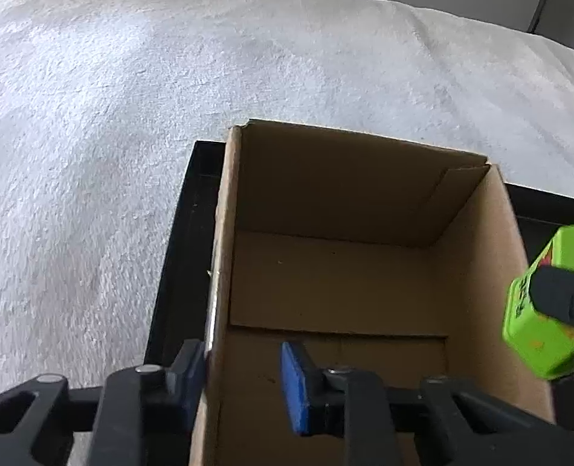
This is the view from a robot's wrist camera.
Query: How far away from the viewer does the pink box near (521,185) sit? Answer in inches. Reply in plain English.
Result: I don't see the pink box anywhere in the frame.
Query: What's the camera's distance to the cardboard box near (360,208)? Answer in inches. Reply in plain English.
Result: 11 in or so.
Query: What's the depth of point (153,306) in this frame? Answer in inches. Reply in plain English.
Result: Somewhere near 11 in.
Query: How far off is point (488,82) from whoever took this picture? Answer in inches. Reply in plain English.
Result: Roughly 20 in.
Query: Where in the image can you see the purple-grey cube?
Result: No purple-grey cube in view, so I can't say.
